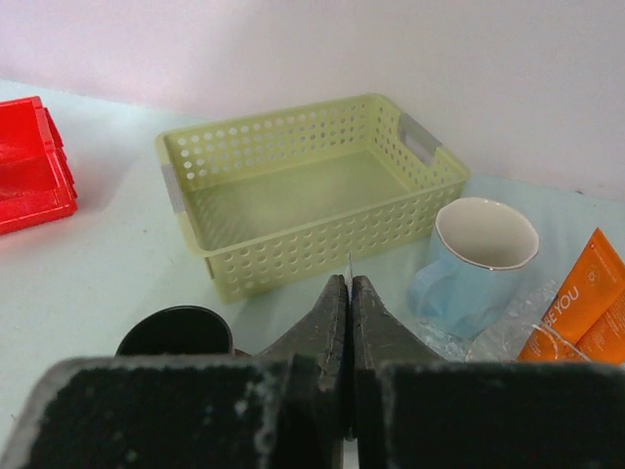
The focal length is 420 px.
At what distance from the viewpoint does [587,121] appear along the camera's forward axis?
502mm

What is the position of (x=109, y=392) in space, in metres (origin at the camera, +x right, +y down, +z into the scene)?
(-0.016, 0.013, 0.035)

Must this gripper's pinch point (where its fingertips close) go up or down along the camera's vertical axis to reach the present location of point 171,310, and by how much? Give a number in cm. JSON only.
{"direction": "down", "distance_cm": 3.1}

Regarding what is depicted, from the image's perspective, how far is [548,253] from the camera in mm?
462

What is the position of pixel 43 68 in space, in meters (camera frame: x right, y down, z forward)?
(-0.447, -0.276, 0.739)

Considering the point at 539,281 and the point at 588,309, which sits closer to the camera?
the point at 588,309

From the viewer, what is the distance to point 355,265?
1.477 ft

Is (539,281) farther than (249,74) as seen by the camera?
No

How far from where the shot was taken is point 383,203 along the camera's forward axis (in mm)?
399

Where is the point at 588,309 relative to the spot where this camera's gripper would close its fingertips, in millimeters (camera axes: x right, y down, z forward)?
(175, 33, 120)

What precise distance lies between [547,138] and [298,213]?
34.6 centimetres

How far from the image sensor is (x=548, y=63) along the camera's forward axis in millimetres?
475

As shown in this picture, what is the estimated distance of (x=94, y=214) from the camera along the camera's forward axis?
1.684 feet

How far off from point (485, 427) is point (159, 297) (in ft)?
1.41

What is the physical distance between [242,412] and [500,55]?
0.56 metres

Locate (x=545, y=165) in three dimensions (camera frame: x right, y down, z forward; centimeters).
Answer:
(32.5, -9.6, 55.7)

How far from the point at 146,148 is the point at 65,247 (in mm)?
201

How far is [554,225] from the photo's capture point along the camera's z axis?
0.50 m

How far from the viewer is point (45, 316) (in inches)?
16.17

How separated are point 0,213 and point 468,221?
1.519 feet

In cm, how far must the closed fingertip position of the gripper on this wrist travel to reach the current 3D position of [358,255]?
29.9

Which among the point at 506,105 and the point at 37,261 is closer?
the point at 37,261

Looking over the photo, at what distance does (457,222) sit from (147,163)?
42.7 cm

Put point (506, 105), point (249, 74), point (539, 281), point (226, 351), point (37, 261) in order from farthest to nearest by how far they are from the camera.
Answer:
1. point (249, 74)
2. point (506, 105)
3. point (37, 261)
4. point (539, 281)
5. point (226, 351)

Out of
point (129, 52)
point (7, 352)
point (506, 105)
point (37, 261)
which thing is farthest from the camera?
point (129, 52)

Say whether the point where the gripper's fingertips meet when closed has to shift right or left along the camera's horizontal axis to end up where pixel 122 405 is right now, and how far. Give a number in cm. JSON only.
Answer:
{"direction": "left", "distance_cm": 2.8}

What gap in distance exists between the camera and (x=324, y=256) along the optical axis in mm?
423
